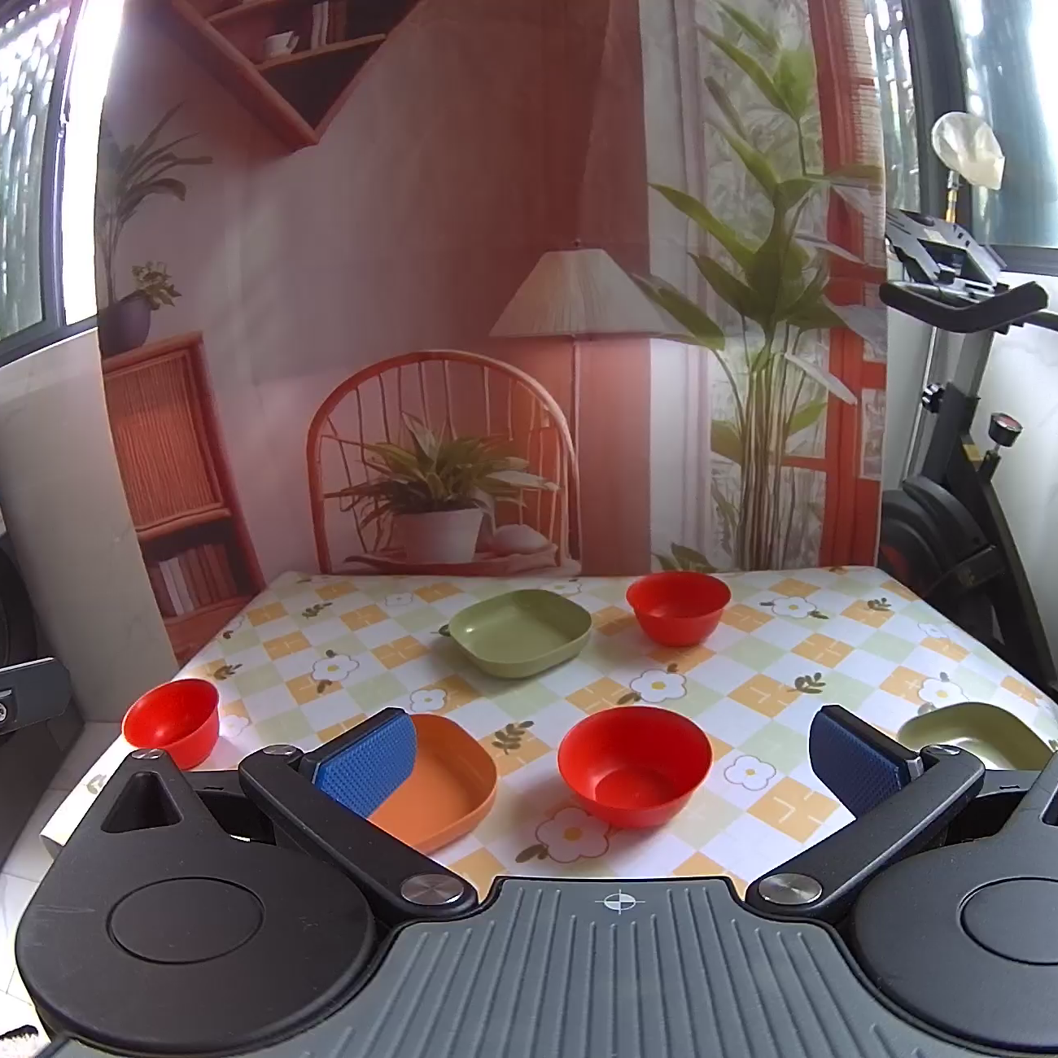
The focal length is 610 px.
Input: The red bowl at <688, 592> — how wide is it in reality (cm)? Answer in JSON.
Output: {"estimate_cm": 10.4}
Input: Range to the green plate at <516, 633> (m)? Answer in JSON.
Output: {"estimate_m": 0.700}
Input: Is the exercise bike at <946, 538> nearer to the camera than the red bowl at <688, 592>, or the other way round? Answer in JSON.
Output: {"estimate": "red bowl"}
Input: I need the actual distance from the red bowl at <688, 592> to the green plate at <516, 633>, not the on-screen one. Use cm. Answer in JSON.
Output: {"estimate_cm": 20.9}
